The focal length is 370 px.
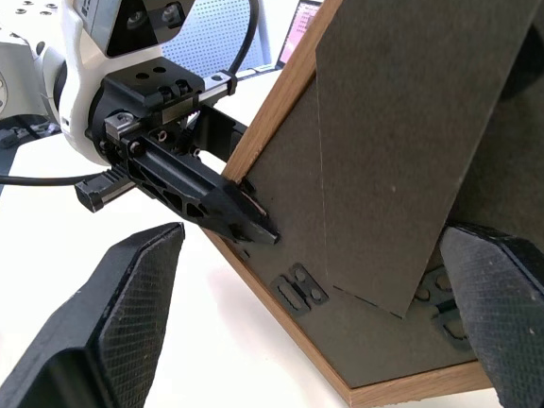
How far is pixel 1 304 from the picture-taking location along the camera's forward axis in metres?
0.349

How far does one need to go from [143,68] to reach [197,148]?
51 mm

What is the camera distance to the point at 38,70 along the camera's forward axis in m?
0.180

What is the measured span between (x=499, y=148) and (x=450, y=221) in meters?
0.022

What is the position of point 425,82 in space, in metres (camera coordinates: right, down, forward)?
(0.032, -0.025, 0.076)

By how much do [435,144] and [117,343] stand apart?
7.5 cm

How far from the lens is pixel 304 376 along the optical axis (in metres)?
0.245

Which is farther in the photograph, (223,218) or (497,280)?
(223,218)

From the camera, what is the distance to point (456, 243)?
9.2cm

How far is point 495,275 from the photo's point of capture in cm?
7.6

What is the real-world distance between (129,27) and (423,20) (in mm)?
99

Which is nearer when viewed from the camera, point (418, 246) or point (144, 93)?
point (418, 246)

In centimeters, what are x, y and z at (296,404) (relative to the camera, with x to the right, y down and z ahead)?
(1.5, 12.4, 23.0)

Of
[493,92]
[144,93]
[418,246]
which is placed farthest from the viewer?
[144,93]

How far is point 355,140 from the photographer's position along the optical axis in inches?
3.62

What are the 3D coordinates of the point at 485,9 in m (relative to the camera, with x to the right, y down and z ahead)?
(0.038, -0.035, 0.065)

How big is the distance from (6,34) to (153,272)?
0.553 feet

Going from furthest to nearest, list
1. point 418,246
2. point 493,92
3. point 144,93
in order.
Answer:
point 144,93, point 418,246, point 493,92

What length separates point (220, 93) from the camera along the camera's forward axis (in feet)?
0.598

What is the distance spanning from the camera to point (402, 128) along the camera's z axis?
84 millimetres

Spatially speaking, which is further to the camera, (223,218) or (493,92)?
(223,218)

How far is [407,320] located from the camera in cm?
12.1

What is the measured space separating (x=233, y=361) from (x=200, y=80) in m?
0.192
